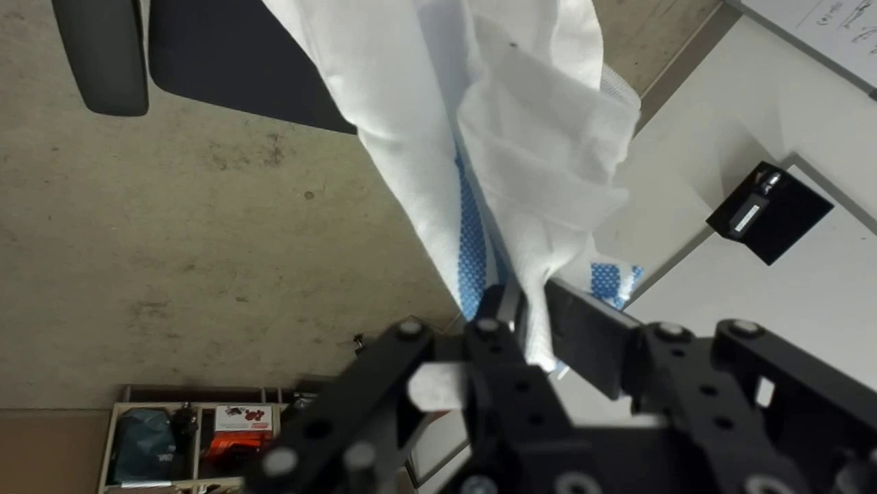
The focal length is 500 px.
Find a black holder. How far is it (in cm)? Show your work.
Location: (767, 213)
Edges: (739, 185), (797, 239)
Apparent span = √((797 - 739)² + (239 - 185)²) = 79 px
Physical span ≈ 18.6 cm
Depth = focal length × physical span / apparent span = 500 × 18.6 / 79 = 117.7 cm
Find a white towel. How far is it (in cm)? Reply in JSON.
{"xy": [521, 150], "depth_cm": 15.1}
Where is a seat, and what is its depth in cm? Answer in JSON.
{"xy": [274, 96], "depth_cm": 99.5}
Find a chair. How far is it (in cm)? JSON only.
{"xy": [205, 47], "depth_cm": 86.9}
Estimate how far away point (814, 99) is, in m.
1.26
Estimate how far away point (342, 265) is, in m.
2.09
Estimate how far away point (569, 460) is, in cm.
7.7
